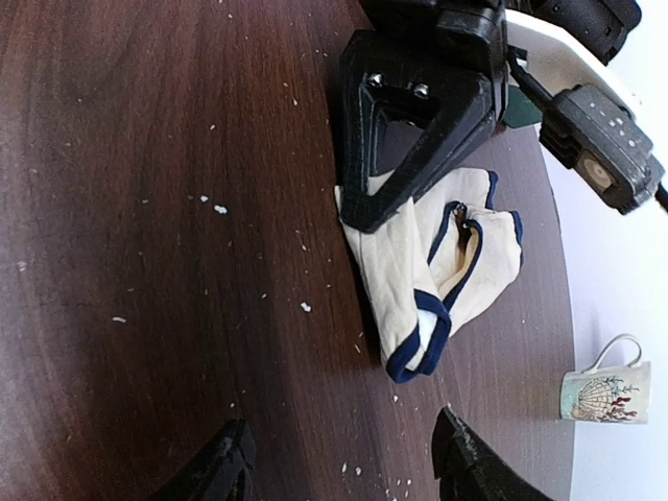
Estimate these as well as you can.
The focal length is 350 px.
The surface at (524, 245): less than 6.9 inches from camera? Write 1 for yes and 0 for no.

0

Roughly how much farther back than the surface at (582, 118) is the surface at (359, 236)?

The gap is 2.0 inches.

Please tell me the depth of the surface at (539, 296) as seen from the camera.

That's 14.3 inches.

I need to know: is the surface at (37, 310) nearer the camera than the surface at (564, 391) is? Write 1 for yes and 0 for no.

1

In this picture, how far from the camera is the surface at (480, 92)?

It's roughly 4.5 inches from the lens.

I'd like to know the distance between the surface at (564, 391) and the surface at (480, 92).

I get 19.1 inches.

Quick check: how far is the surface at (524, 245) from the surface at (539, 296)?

~2.7 inches

